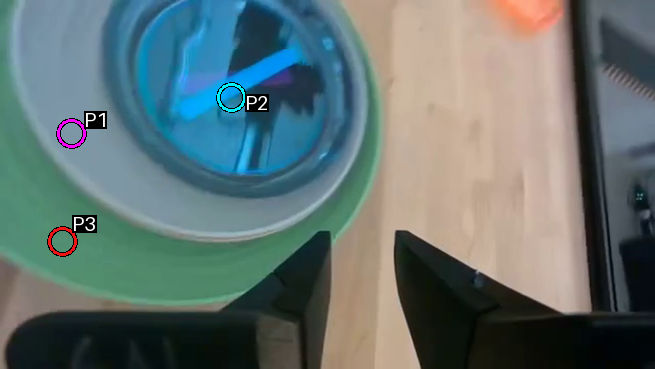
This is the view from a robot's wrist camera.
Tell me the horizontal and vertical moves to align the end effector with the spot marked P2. left 74mm / up 35mm
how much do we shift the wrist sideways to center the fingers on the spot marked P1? left 133mm
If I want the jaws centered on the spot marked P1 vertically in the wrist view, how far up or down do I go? up 25mm
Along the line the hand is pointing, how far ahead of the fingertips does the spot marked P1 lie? about 58mm
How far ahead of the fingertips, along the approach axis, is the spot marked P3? about 39mm
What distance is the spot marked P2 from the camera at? about 213mm
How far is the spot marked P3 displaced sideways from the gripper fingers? left 136mm
